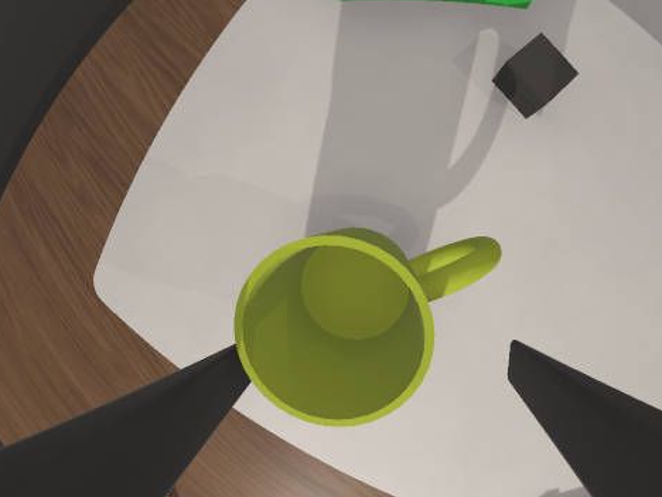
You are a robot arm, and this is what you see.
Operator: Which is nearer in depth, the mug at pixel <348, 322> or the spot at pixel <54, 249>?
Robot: The mug at pixel <348, 322> is closest.
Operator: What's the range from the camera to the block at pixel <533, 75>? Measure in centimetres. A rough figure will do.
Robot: I'd estimate 15 centimetres.
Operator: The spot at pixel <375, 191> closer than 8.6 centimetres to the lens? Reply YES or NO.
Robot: NO
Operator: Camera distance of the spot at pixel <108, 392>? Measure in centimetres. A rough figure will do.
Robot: It's about 24 centimetres away.
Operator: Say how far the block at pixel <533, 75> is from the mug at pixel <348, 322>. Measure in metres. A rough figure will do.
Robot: Roughly 0.16 metres in a straight line.
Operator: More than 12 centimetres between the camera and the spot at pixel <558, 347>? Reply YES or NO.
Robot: YES
